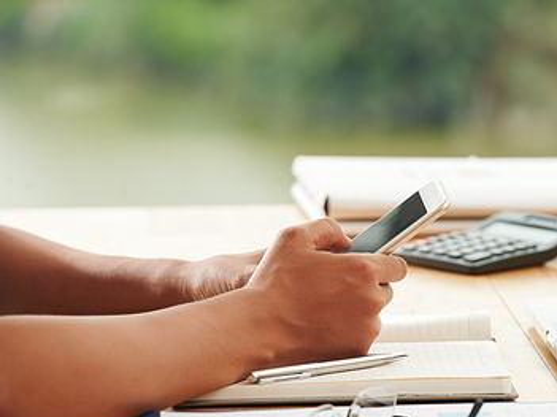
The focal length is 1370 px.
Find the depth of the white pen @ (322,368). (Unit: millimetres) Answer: 923 millimetres.
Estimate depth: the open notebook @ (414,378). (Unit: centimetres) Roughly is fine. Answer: 91 centimetres.
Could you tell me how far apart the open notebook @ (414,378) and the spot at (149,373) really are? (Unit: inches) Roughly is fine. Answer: 7 inches.
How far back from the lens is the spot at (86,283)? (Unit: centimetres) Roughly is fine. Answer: 108 centimetres.
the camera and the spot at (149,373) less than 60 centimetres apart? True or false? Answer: False.
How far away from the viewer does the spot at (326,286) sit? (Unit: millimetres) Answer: 947 millimetres.
